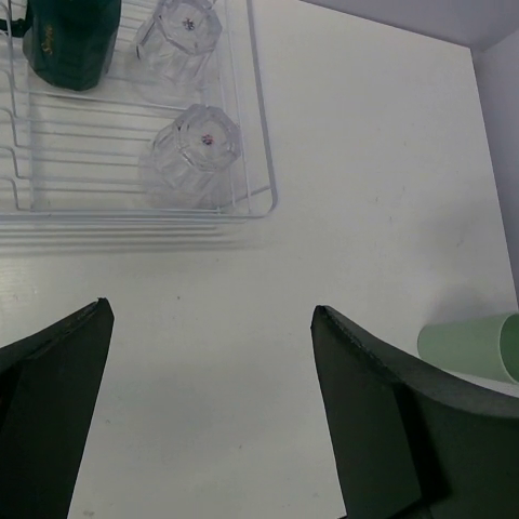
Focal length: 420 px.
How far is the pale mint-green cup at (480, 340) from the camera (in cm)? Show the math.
Real size ~ 7.0 cm
Opposite edges: (480, 319), (480, 376)
Size in the image = 376 - 319 = 57 px
Depth = focal length * real size / size in the image = 420 * 7.0 / 57 = 51.6 cm
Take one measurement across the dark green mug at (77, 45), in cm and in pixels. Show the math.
Real size ~ 8.9 cm
Opposite edges: (23, 45), (114, 45)
Size in the image = 114 - 23 = 91 px
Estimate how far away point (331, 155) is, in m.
0.589
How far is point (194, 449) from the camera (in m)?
0.447
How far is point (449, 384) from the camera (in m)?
0.080
